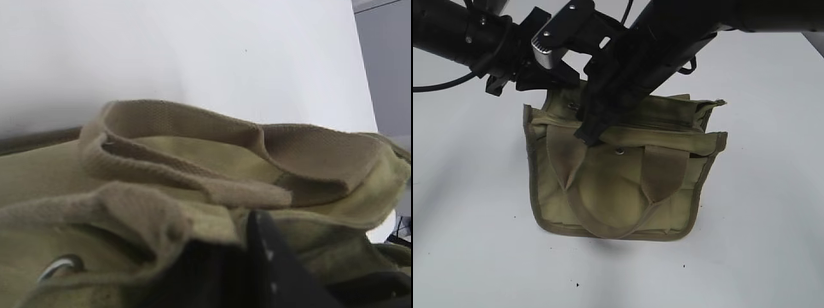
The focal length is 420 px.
Q1. Checking: how far is point x=160, y=301 from my camera right now? Reply in plain English.
A1. I'd say 0.077 m.

Q2. Checking: how far is point x=153, y=71 from my camera right now? Reply in plain English.
A2. I'd say 0.303 m.

Q3. Checking: how far is point x=407, y=76 from my camera right now? Reply in plain English.
A3. I'd say 1.234 m.

Q4. Checking: how far is point x=252, y=46 from my camera right now? Reply in plain English.
A4. I'd say 0.408 m.

